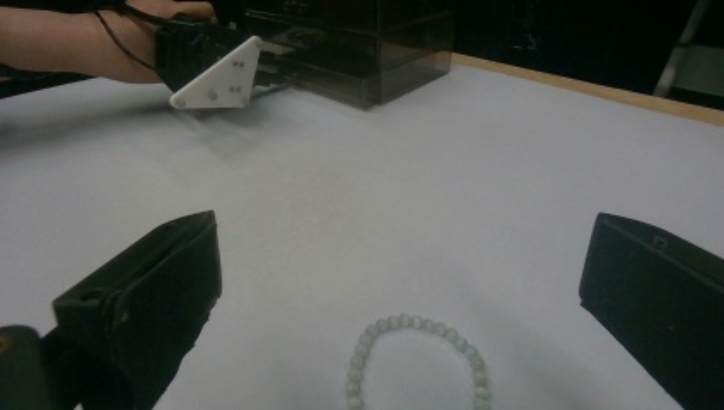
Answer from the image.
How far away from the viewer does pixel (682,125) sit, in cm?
It's about 32.6 cm away.
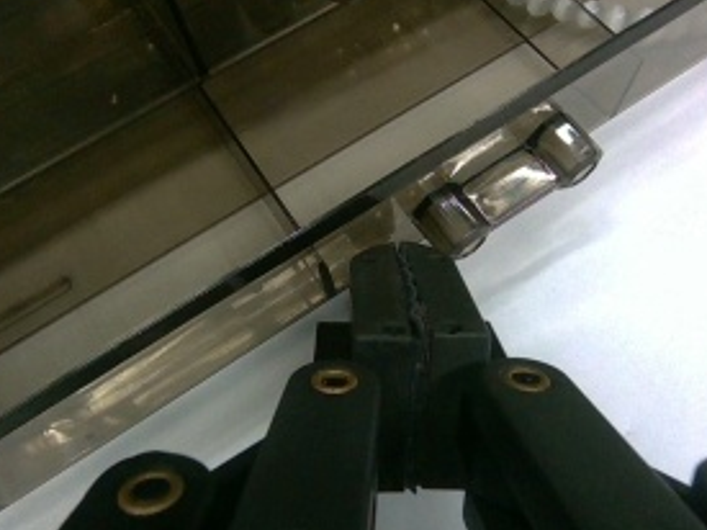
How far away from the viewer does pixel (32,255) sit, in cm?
It's about 12.0 cm away.
